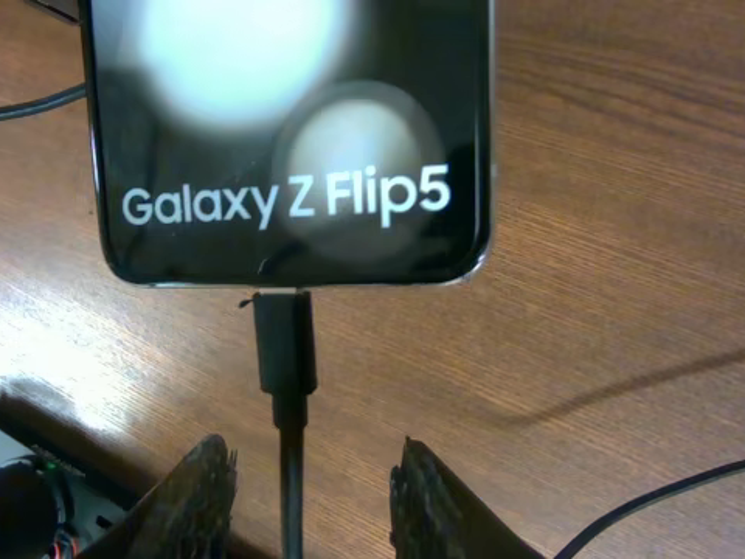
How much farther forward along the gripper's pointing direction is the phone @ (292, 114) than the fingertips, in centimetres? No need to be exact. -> 1 centimetre
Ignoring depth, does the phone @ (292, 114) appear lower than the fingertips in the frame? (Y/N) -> N
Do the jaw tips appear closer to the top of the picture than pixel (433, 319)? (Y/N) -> N
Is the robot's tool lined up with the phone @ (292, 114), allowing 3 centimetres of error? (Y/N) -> N
